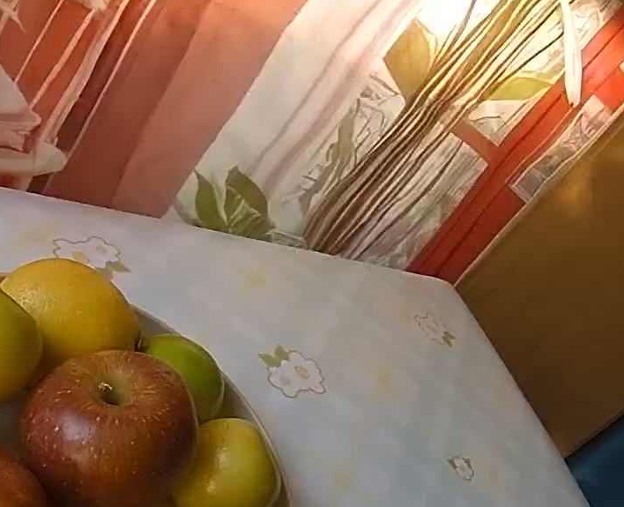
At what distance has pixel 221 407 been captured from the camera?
0.947ft

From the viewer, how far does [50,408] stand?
7.77 inches

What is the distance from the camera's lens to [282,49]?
497 millimetres

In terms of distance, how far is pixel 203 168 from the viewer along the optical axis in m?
0.553

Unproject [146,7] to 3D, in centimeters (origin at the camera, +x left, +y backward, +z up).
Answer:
(10.4, -41.9, 17.1)

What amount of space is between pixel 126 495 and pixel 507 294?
66.9cm

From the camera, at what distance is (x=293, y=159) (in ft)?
1.905

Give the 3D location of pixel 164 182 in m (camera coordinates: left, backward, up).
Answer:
(0.122, -0.548, 0.061)

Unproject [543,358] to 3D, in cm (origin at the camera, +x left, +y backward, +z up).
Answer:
(-30.4, -81.7, -12.3)

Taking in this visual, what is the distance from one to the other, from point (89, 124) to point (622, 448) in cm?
76.4

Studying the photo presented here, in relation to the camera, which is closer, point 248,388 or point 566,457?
point 248,388

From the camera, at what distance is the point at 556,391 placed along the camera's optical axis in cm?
83.2

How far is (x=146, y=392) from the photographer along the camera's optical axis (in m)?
0.213

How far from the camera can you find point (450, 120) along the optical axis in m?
0.608

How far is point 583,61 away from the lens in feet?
2.010

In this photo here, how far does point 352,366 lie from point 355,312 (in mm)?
67

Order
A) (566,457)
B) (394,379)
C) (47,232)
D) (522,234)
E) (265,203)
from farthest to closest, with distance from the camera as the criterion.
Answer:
1. (566,457)
2. (522,234)
3. (265,203)
4. (394,379)
5. (47,232)

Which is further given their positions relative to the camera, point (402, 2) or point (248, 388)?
point (402, 2)

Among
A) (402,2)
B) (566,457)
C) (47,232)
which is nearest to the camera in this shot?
(47,232)

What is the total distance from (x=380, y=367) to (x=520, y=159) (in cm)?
34.6

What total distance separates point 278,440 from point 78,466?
15.7cm

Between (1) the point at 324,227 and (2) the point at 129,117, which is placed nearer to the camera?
(2) the point at 129,117

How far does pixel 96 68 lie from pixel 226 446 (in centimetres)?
30.3
